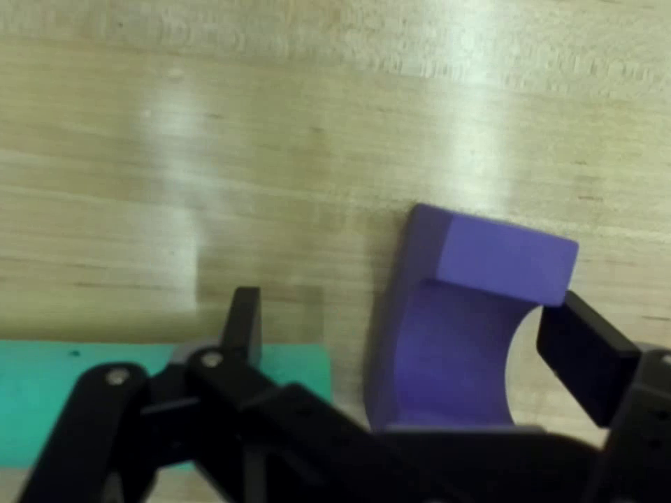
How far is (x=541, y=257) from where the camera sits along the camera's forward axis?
14.6cm

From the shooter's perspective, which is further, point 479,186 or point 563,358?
point 479,186

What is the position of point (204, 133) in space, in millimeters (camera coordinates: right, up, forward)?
(-43, 39, 167)

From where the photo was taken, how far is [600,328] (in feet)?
0.440

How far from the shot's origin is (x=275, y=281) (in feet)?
0.582

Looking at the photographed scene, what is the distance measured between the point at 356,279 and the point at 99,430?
0.107 metres

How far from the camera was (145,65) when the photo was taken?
16.2cm

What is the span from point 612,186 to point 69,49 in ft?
0.613

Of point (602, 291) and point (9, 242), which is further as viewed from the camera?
point (602, 291)

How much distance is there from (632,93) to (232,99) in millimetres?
134

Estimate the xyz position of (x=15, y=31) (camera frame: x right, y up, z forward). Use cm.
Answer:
(-10.1, 6.9, 15.7)

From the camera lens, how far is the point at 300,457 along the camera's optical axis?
0.263 feet

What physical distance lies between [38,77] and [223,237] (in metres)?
0.077

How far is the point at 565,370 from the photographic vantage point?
5.83 inches

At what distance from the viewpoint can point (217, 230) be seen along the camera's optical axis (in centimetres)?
17.3

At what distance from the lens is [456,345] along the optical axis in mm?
161

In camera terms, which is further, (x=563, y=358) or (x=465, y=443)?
(x=563, y=358)

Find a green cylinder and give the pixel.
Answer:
(35, 405)
